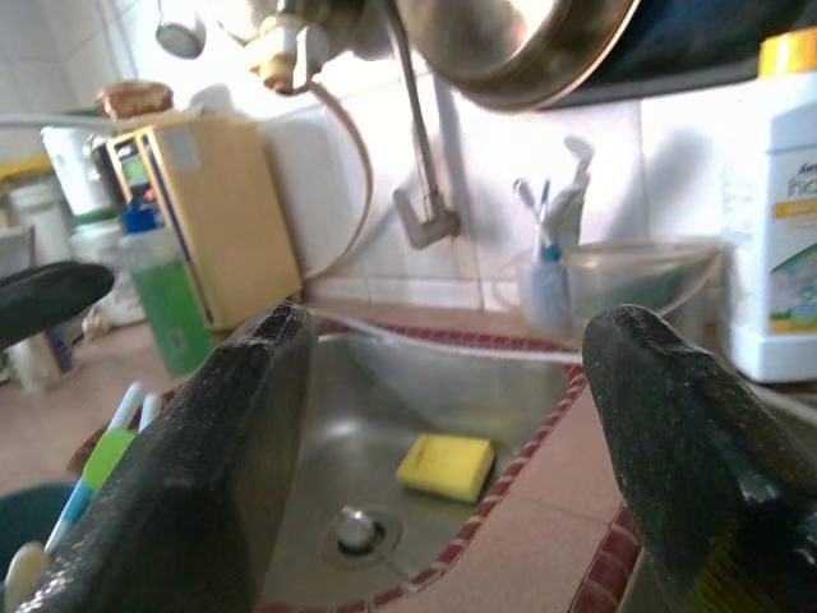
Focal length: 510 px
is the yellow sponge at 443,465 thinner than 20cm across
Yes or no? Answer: Yes.
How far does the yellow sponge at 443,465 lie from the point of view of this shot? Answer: That's 56.4cm.
